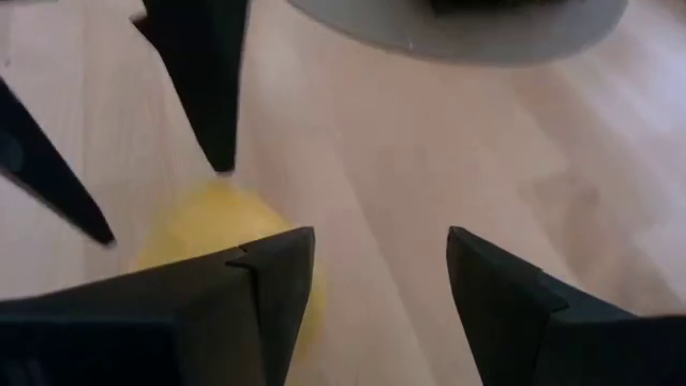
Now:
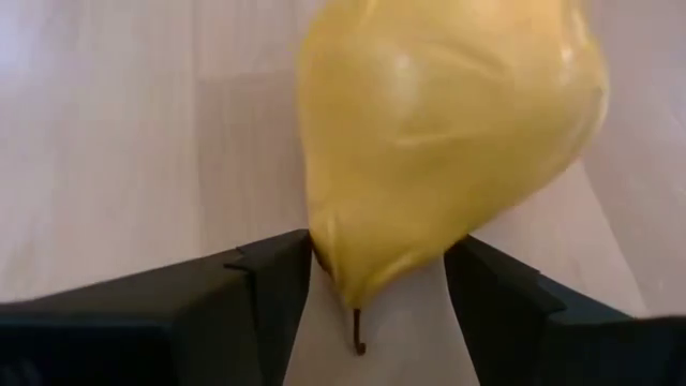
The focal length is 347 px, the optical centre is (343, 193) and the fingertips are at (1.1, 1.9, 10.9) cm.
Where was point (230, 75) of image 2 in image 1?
[113, 183]
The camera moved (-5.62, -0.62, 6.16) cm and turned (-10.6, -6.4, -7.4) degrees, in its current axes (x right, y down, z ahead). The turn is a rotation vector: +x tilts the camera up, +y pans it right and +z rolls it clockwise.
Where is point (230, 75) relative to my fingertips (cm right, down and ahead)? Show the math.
Match in image 1: (113, 183)
Lens distortion: small
Corrected for the turn = (113, 183) rotated by (10.6, 6.4, 7.4) degrees = (166, 94)
Shift in x = 166 - 230 = -64 px
Pixels from centre = 166 - 343 = -177 px
Depth = (focal length * move right - pixels from centre * move ahead) / shift = (347 * (-5.62) - (-177) * 6.16) / (-64) = (-1950.14 - (-1090.32)) / (-64) = -859.82 / (-64) = 13.4 cm
Right of the camera = (x - centre x) * depth / focal length = (230 - 343) * 13.4 / 347 = -4.4 cm
Down from the camera = (y - centre y) * depth / focal length = (75 - 193) * 13.4 / 347 = -4.6 cm
From the fingertips = (right, down, depth) - fingertips = (-4.4, -4.6, 13.4) - (1.1, 1.9, 10.9) = (-5.5, -6.5, 2.5) cm
Between the fingers? no
